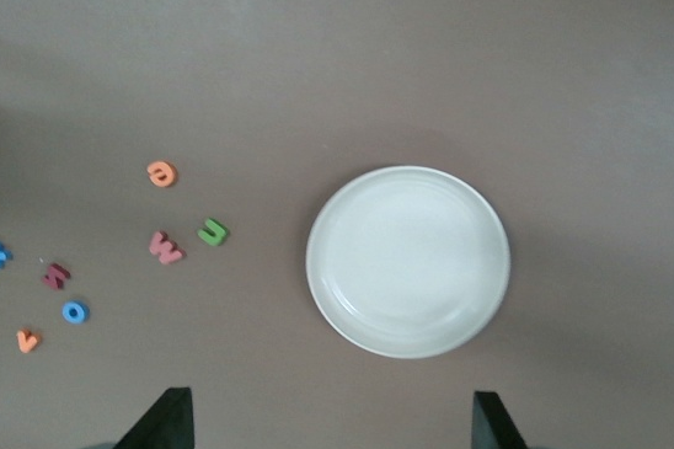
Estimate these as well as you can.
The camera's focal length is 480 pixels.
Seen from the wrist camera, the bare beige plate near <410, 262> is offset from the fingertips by 5.7cm to the right.
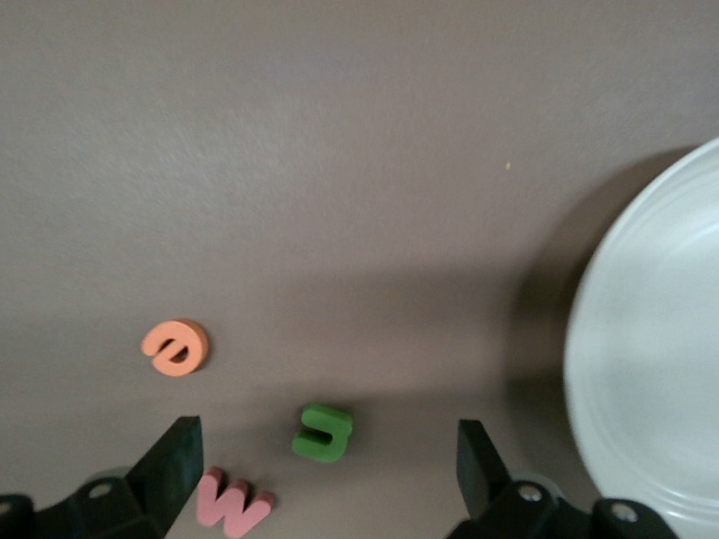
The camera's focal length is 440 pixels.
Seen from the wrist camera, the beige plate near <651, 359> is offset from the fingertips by 14.3cm to the right.
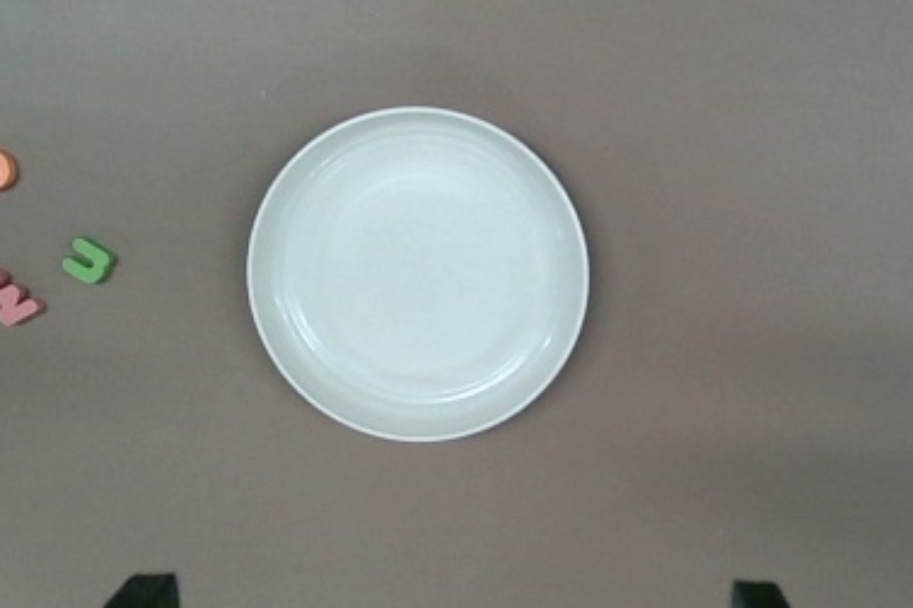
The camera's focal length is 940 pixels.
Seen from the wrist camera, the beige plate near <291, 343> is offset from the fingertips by 12.7cm to the left.
